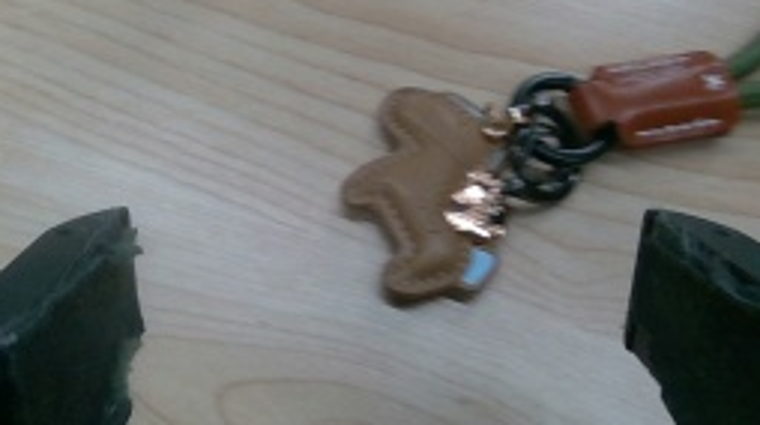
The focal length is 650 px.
1. A point further along the ray from the keychain past the brown leather tag at pixel column 668, row 100 lies on which side of the brown leather tag at pixel column 668, row 100, right or left?
right
2. If you rotated the image a half turn, which side of the keychain would the brown leather tag at pixel column 668, row 100 be on, right or left?
left
